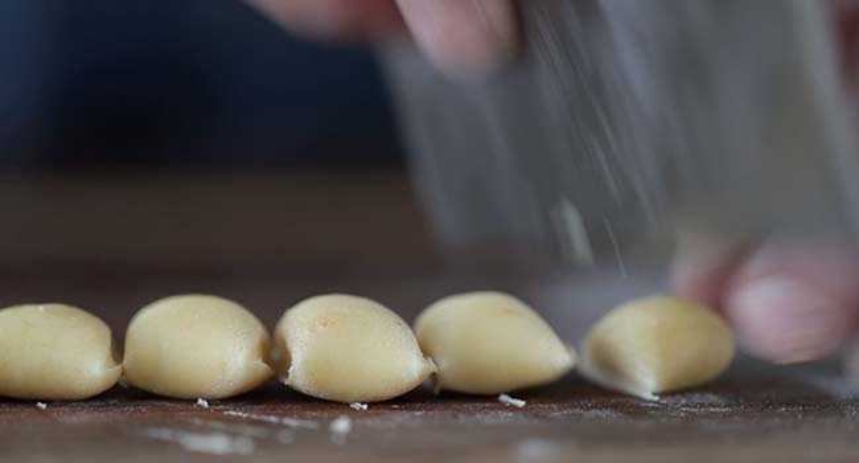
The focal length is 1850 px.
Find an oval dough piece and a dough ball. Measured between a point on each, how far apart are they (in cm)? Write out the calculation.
Oval dough piece: at (490, 344), depth ≈ 29.0 cm
Dough ball: at (348, 351), depth ≈ 27.9 cm
Difference in the image plane ≈ 2.2 cm
Depth difference = 29.0 − 27.9 = 1.1 cm
Distance = √(difference in the image plane² + depth difference²) = √(2.2² + 1.1²) = 2.5 cm
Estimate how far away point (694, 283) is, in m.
0.346
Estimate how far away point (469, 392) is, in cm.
28.9
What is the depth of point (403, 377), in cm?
27.9
